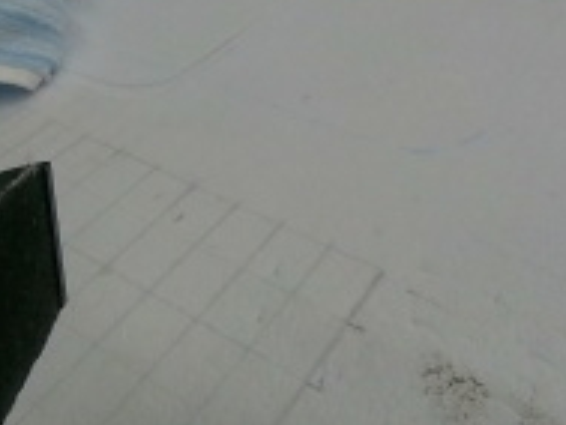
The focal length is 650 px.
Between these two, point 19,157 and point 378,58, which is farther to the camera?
point 378,58

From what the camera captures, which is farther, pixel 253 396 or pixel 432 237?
pixel 432 237

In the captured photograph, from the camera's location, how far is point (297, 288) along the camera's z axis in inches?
8.22

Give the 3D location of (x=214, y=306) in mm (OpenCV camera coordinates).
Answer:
(-22, 29, 204)

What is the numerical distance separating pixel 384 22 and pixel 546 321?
189mm

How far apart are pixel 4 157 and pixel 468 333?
0.19m

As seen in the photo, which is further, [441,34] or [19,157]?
[441,34]

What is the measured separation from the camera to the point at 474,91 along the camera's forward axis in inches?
11.30

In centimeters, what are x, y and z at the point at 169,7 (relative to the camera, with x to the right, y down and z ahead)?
(-6.3, -11.3, 34.9)

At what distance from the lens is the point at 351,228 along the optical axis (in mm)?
227

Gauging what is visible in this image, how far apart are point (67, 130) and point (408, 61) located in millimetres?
158

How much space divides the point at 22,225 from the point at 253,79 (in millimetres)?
216

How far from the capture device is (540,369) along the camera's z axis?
0.615 ft

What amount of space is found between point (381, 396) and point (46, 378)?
0.09 metres

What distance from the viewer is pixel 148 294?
0.681 feet

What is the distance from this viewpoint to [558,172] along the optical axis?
247mm

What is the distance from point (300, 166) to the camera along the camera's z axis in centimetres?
25.2

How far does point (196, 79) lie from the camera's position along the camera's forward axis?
0.971 feet

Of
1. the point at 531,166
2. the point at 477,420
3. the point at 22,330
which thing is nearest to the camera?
the point at 22,330

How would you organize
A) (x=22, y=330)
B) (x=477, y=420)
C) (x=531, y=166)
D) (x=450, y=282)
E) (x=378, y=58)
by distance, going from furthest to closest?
(x=378, y=58)
(x=531, y=166)
(x=450, y=282)
(x=477, y=420)
(x=22, y=330)

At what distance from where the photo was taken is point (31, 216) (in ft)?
0.31

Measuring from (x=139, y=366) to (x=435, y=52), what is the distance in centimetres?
20.7

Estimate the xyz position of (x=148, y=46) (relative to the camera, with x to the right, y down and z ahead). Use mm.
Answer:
(-68, -83, 319)
